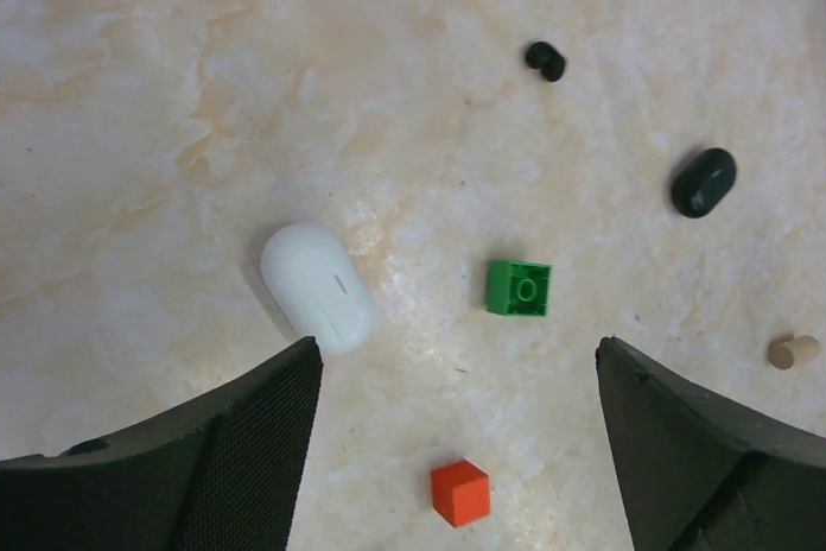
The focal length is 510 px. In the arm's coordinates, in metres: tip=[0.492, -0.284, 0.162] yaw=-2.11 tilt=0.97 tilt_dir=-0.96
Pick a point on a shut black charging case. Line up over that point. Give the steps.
Shut black charging case: at (704, 181)
Spot straight below the gripper: (343, 322)
Gap right in the image ~ 0.276 m
Gap up in the image ~ 0.093 m
Image right, in the arm's axes = (cos(yaw), sin(yaw)) = (cos(-2.11), sin(-2.11)) = (-0.513, -0.858)
Image up, in the arm's axes = (-sin(yaw), cos(yaw)) = (0.858, -0.513)
Move = gap right * image right + gap up * image up = 0.276 * (-0.513, -0.858) + 0.093 * (0.858, -0.513) = (-0.062, -0.285) m
Goal = tip + move = (0.492, -0.284) + (-0.062, -0.285) = (0.430, -0.569) m
Length of the move = sqrt((-0.062)**2 + (-0.285)**2) = 0.292 m
Lined up before moving (within 0.02 m)? 0.292 >= 0.02, so no
